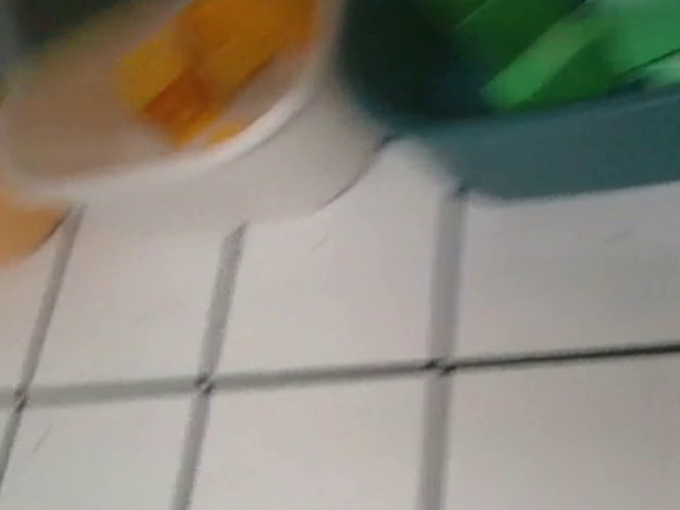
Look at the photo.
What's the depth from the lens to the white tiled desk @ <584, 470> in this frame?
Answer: 24.8 centimetres
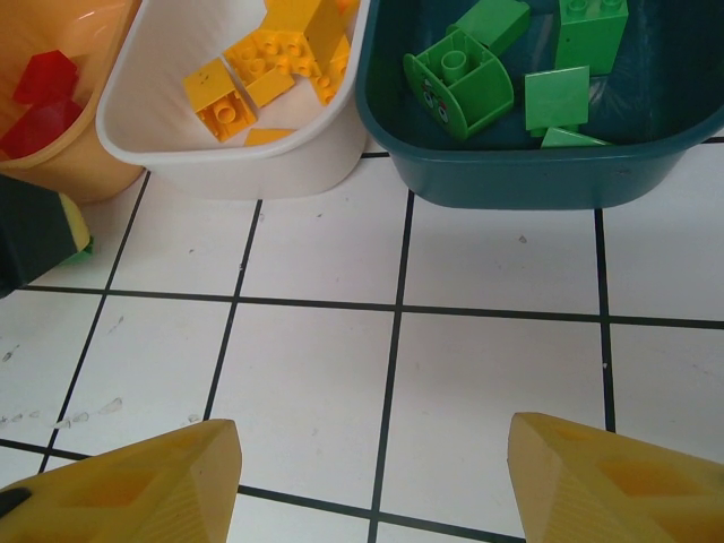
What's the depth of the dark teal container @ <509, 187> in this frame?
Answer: 20.6 centimetres
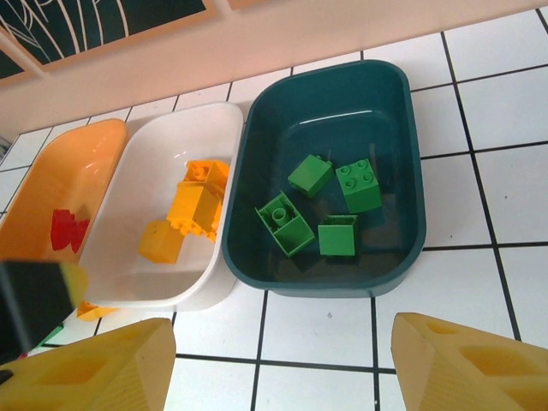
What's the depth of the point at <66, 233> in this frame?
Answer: 45.0 centimetres
